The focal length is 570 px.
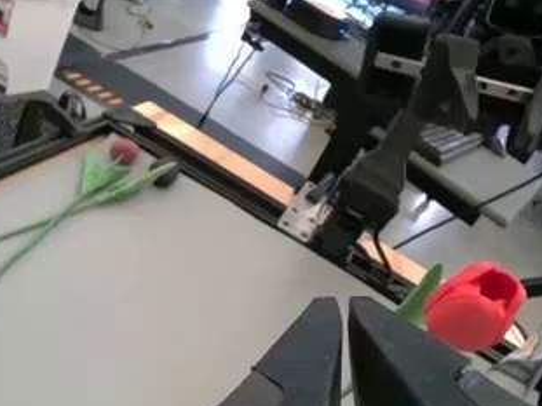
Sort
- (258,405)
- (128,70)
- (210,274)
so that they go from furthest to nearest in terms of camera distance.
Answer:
(128,70) → (210,274) → (258,405)

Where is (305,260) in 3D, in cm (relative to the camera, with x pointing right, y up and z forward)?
(4.8, -8.0, 77.6)

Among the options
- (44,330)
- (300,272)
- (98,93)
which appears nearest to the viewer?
(44,330)

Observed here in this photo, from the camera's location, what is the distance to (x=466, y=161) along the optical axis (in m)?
1.304

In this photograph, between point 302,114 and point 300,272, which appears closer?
point 300,272

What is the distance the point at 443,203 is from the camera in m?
1.130

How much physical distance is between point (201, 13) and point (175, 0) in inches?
8.84

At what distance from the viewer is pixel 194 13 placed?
4640 millimetres

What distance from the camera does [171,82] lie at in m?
3.299

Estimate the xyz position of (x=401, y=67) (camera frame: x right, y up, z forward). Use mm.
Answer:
(89, 92, 388)

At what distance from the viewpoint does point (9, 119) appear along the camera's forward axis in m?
1.254

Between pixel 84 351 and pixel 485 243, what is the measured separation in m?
3.181

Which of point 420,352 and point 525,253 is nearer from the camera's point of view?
point 420,352

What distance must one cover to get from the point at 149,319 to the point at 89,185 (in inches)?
8.31

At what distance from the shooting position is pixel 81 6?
3.586 meters

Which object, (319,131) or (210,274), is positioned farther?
(319,131)

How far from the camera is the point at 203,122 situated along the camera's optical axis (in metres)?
3.012

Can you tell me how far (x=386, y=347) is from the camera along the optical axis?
0.267 ft

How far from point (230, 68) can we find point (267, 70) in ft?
0.772

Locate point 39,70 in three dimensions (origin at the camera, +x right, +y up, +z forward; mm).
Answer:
(-987, 562, 2461)

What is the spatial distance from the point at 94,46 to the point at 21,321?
3.043 m

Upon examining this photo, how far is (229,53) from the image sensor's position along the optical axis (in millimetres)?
4202

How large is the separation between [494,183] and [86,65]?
2.368 meters
